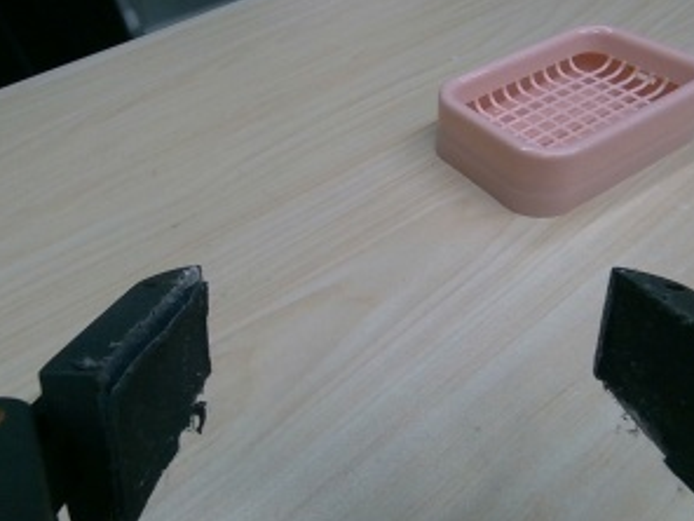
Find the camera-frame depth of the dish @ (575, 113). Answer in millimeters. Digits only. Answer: 263
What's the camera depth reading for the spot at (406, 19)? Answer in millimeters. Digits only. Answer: 391
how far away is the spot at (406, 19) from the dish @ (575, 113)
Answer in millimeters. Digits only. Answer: 183
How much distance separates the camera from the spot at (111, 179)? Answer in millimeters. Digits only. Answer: 297
